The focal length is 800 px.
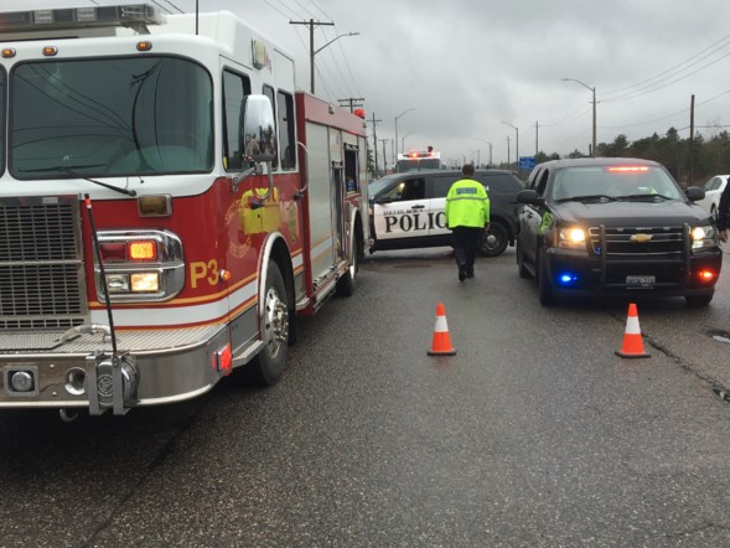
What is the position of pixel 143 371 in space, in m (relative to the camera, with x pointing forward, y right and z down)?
(4.28, -1.19, 0.52)

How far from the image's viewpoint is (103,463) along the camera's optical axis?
485 centimetres

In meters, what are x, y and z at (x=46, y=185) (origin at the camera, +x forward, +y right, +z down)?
(4.69, -1.87, -0.52)

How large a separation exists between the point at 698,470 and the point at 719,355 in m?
3.12

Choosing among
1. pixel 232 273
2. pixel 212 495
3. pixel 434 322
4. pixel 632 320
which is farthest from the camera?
pixel 434 322

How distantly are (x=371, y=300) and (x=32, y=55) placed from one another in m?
6.86

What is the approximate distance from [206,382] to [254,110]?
1800mm

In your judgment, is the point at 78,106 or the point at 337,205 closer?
the point at 78,106

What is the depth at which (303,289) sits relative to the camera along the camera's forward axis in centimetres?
780

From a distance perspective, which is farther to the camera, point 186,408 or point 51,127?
point 186,408

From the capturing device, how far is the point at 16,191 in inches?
183

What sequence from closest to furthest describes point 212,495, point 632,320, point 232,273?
1. point 212,495
2. point 232,273
3. point 632,320

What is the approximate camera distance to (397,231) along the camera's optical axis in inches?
632

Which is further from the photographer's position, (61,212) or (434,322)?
(434,322)

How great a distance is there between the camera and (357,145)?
11952 mm

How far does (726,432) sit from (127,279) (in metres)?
3.86

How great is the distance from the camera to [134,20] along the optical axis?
5.07 m

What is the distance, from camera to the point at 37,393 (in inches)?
164

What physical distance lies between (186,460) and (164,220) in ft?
4.86

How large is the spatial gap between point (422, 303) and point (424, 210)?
550 cm

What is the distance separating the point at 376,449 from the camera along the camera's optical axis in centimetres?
493

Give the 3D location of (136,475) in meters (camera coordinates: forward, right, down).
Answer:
(4.64, -1.33, 1.18)

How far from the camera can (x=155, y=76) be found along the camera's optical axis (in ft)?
16.0
